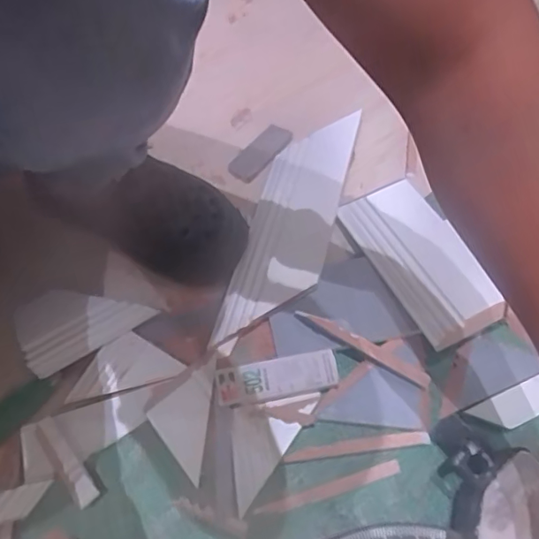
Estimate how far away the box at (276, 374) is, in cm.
51.6
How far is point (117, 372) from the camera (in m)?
0.534
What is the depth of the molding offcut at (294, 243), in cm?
60.3
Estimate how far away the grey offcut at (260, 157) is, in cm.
68.2
